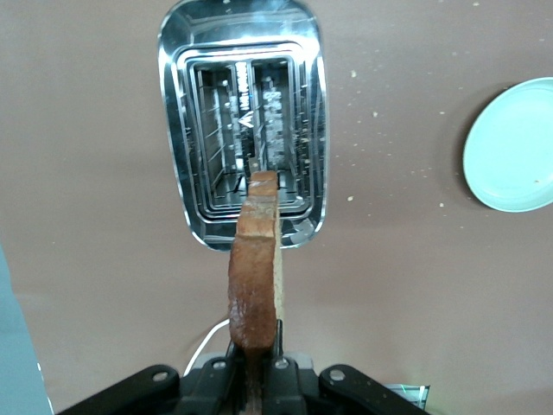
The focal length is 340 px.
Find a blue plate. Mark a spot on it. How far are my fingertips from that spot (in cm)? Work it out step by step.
Where the fingertips would meet: at (258, 337), depth ~ 16.4 cm
Blue plate: at (507, 157), depth ~ 51.1 cm
Ahead = object depth - fingertip depth = 51.1 - 16.4 = 34.7 cm
Right of the fingertips ~ 36.2 cm
Down from the fingertips ~ -14.4 cm
Total distance = sqrt(ahead**2 + right**2 + down**2) = sqrt(34.7**2 + 36.2**2 + (-14.4)**2) = 52.2 cm
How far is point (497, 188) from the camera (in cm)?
52.7
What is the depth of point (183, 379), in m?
0.115
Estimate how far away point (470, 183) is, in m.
0.511
